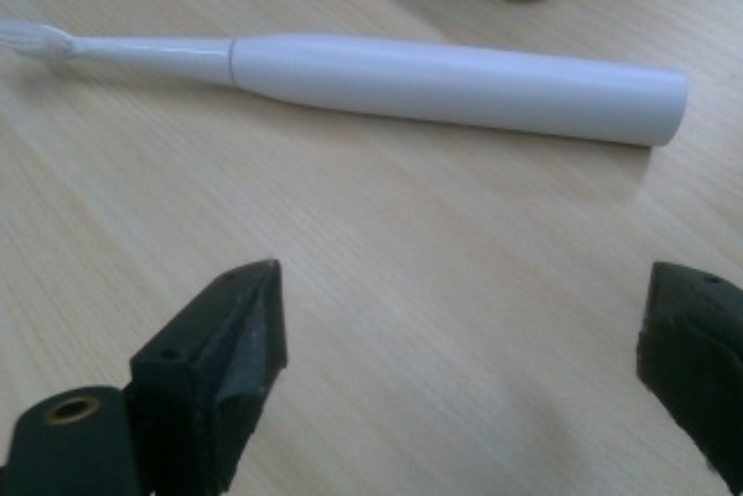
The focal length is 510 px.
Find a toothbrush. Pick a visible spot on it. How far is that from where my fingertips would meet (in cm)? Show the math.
Where the fingertips would meet: at (455, 284), depth ≈ 11.2 cm
Toothbrush: at (533, 93), depth ≈ 16.5 cm
Ahead = object depth - fingertip depth = 16.5 - 11.2 = 5.3 cm
Right of the fingertips ≈ 3.0 cm
Down from the fingertips ≈ -5.9 cm
Straight-line distance = √(ahead² + right² + down²) = √(5.3² + 3.0² + (-5.9)²) = 8.5 cm
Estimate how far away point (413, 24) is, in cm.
20.7
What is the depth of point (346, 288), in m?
0.147
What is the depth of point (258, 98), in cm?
18.2
